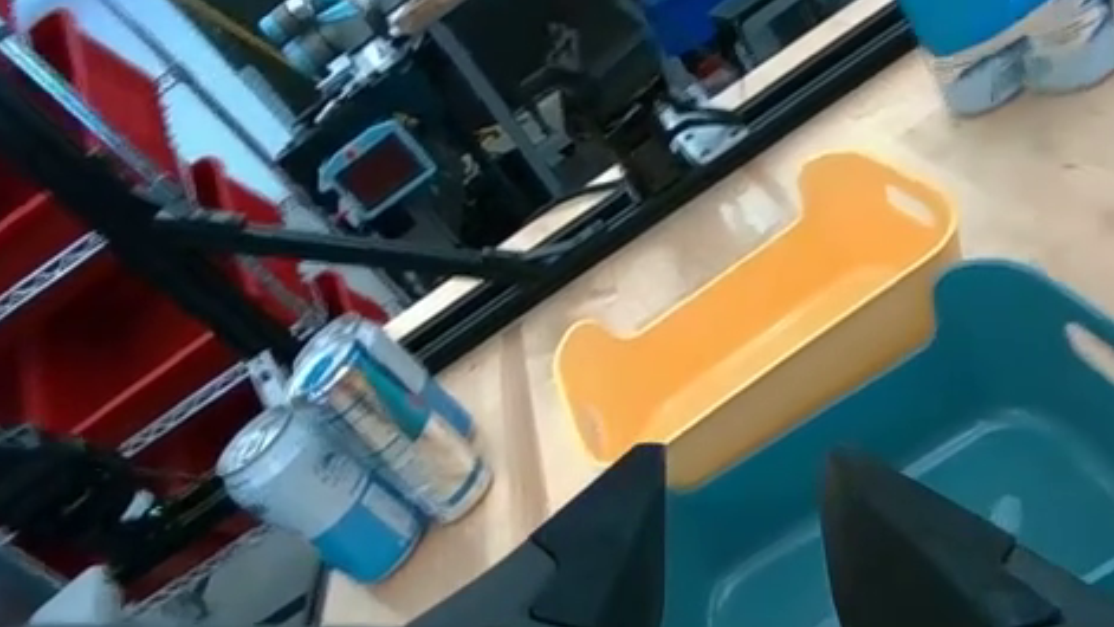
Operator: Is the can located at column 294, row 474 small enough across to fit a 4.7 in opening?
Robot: yes
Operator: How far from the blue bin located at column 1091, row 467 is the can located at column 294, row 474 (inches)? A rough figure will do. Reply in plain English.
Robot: That's roughly 16 in.
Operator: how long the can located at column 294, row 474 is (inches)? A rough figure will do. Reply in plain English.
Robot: close to 5 in
